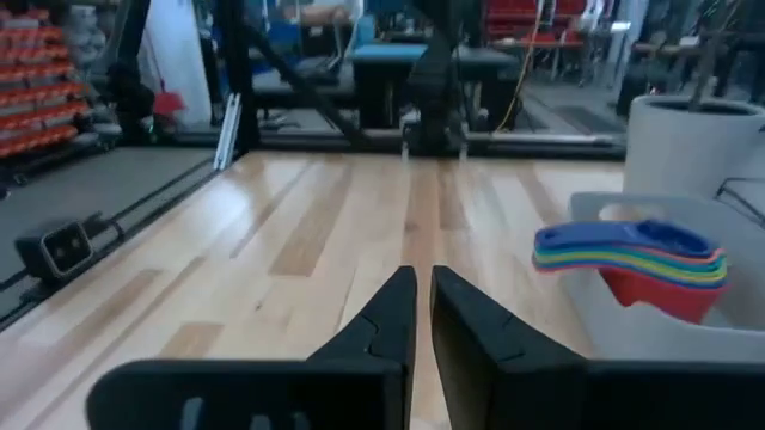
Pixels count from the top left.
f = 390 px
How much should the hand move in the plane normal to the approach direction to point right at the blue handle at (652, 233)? 20.3 centimeters right / 6.7 centimeters down
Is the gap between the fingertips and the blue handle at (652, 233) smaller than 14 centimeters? no
